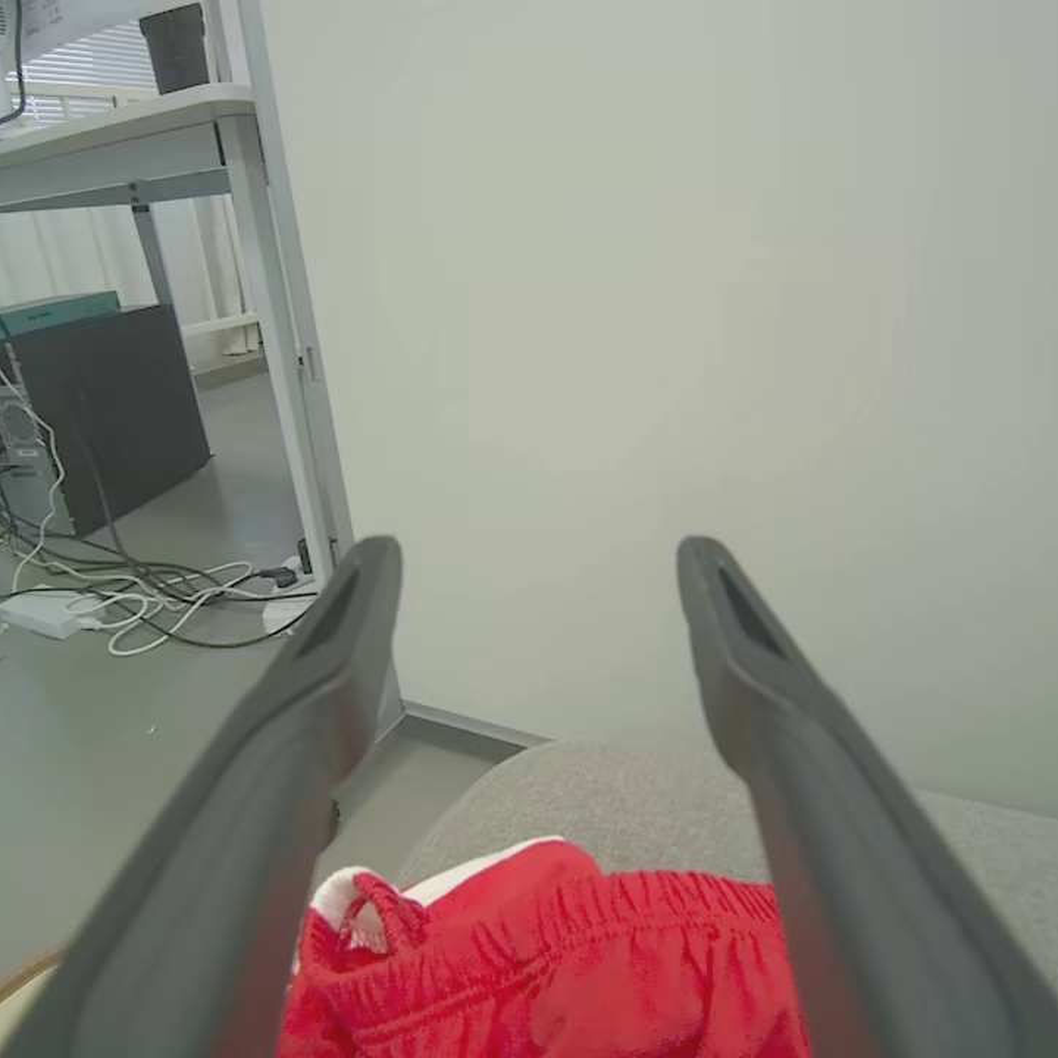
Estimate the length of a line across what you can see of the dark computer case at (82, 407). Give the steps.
True span: about 44.0 cm
Edges: (61, 324), (110, 518)
Span in the image = sqrt((110 - 61)^2 + (518 - 324)^2) = 200 px
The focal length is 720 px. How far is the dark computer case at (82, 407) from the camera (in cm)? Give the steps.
Depth = focal length * true span / span in the image = 720 * 44.0 / 200 = 158.4 cm
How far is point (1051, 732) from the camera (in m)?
0.56
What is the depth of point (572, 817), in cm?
36.1
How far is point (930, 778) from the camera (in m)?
0.62
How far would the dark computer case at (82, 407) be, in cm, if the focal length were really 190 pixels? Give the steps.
Depth = focal length * true span / span in the image = 190 * 44.0 / 200 = 41.8 cm
